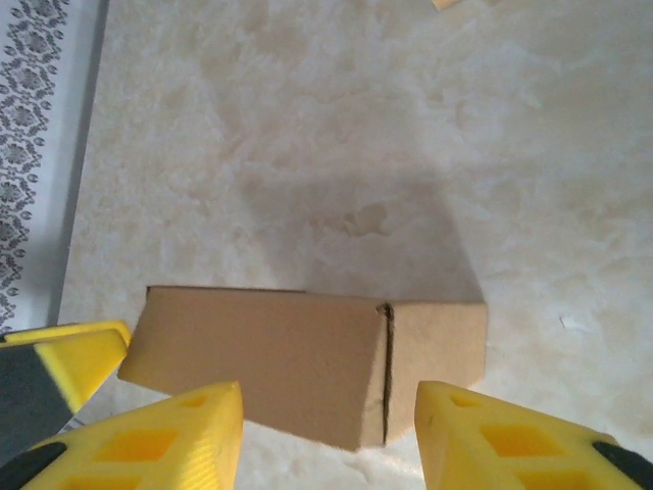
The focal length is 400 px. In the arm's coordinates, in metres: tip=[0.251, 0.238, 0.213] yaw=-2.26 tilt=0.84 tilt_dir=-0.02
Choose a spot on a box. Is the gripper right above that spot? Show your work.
Box: at (277, 357)
Going straight down, the gripper lands at: (507, 348)
Error right in the image ≈ -0.059 m
Error up in the image ≈ 0.004 m
Image right, in the arm's axes = (cos(yaw), sin(yaw)) = (cos(-2.26), sin(-2.26)) = (-0.636, -0.772)
Image up, in the arm's axes = (-sin(yaw), cos(yaw)) = (0.772, -0.636)
Move = error right · image right + error up · image up = -0.059 · (-0.636, -0.772) + 0.004 · (0.772, -0.636) = (0.041, 0.043) m
Target = tip + move = (0.251, 0.238) + (0.041, 0.043) = (0.292, 0.281) m
Distance to move = √(0.041² + 0.043²) = 0.059 m
Lined up (within 0.02 m)? 0.059 ≥ 0.02, so no
